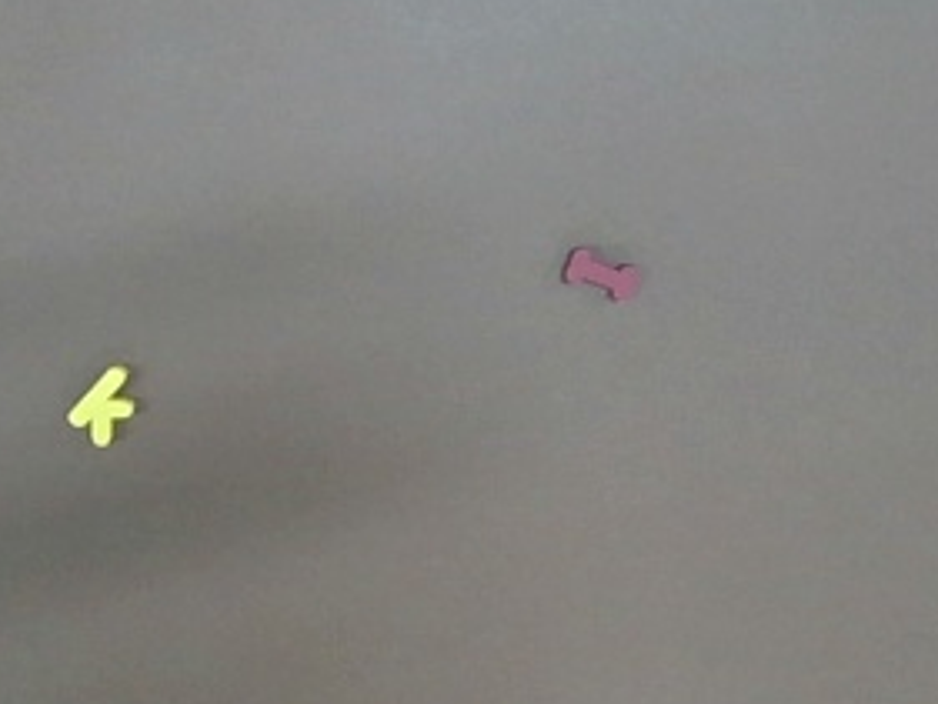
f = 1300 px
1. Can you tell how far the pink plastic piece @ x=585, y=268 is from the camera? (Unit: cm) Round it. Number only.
59
